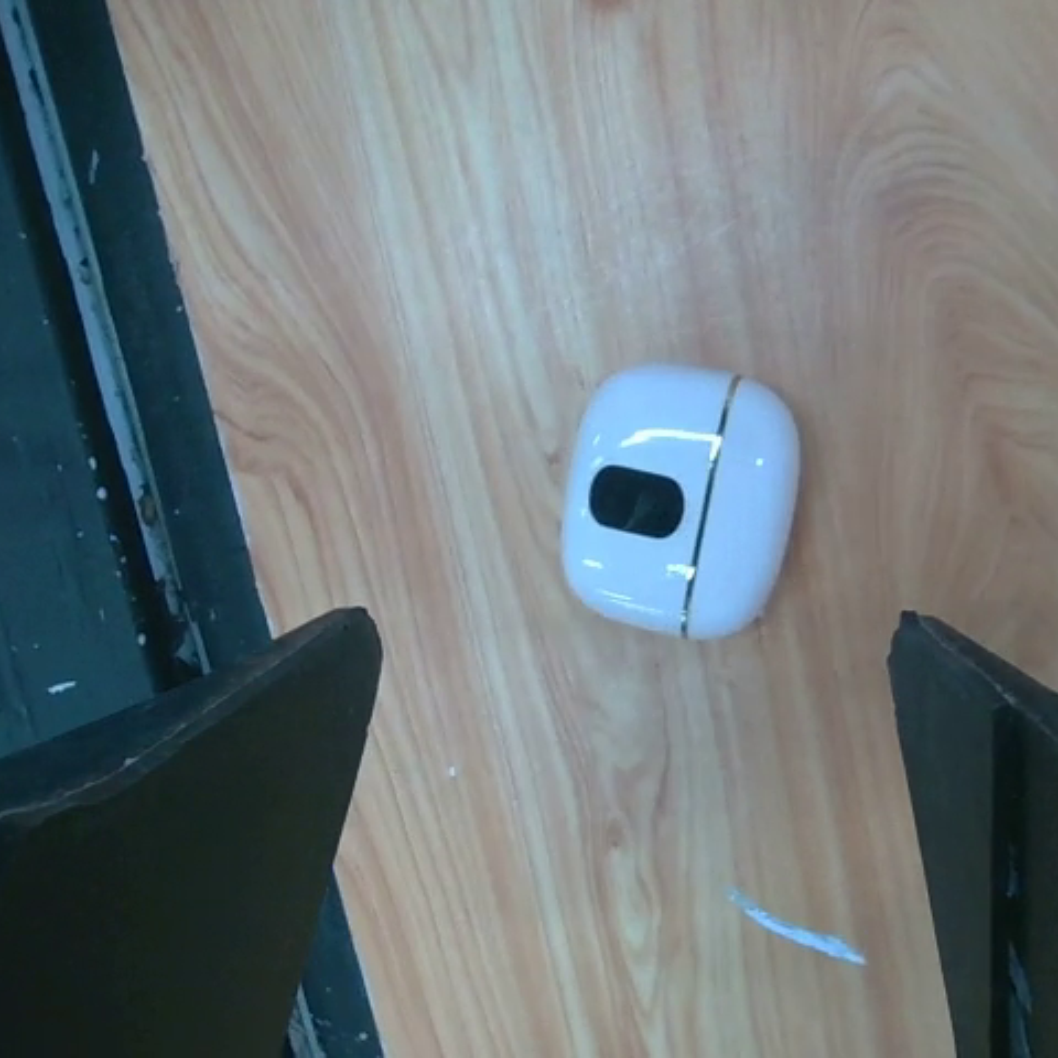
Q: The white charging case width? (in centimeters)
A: 4 cm.
